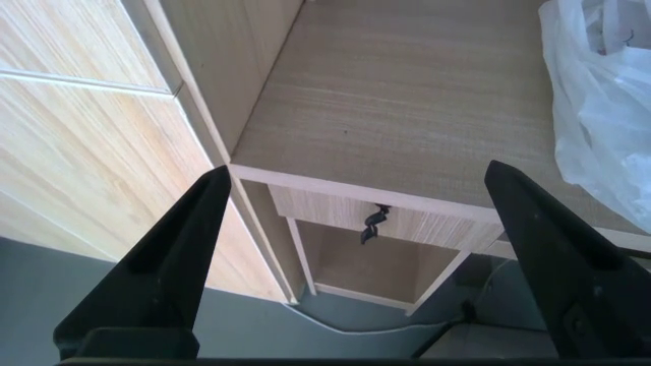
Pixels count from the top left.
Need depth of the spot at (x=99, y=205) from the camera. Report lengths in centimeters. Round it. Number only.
52

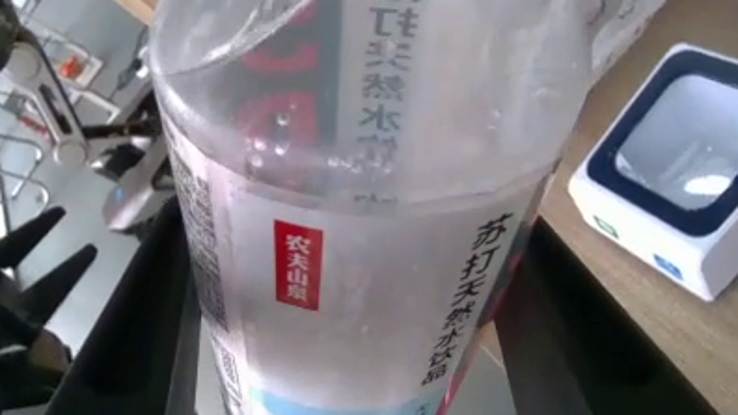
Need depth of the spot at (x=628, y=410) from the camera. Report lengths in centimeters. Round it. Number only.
8

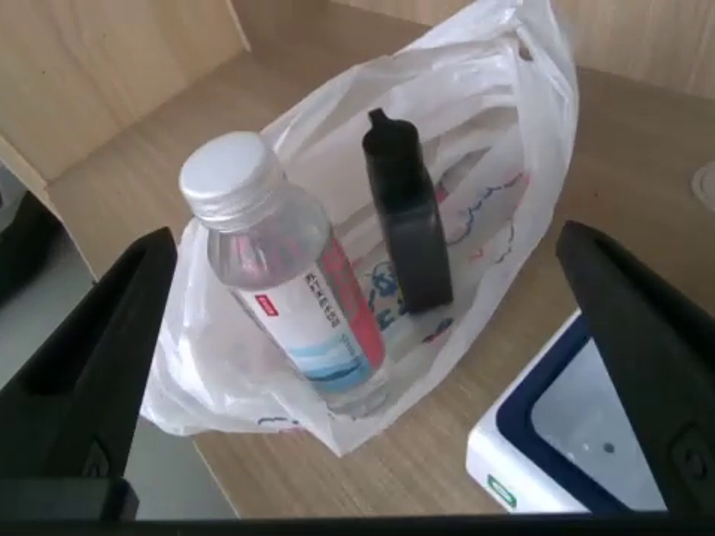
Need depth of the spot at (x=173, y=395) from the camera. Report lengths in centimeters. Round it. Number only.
31

